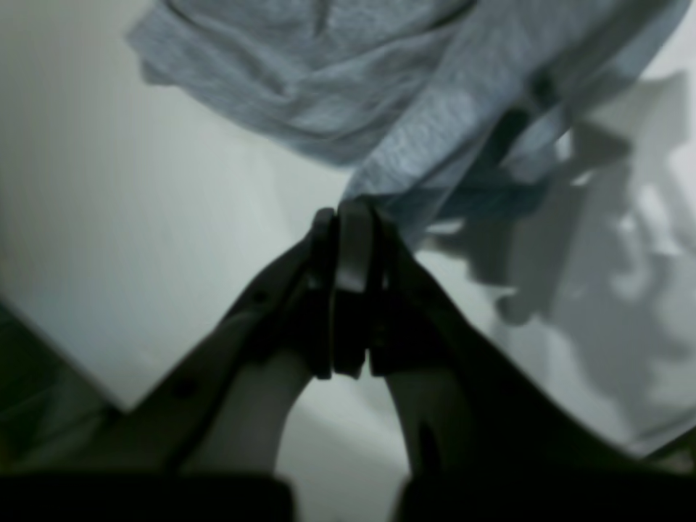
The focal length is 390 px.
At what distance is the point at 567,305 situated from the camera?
26.4 centimetres

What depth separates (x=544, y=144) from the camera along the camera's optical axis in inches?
8.72

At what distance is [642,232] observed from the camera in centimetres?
22.6

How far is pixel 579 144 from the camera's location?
8.70 inches

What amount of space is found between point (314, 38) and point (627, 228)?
229 mm

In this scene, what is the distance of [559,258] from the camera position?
253 mm

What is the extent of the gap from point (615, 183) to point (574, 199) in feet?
0.072

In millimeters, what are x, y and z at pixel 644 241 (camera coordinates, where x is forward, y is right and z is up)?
(228, 172, 11)

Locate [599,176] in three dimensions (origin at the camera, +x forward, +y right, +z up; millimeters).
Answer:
(225, 143, 48)

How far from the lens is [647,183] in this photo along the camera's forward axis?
215mm

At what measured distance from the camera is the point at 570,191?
0.766 feet

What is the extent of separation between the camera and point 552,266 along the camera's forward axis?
0.257m

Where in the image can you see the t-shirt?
(325,88)
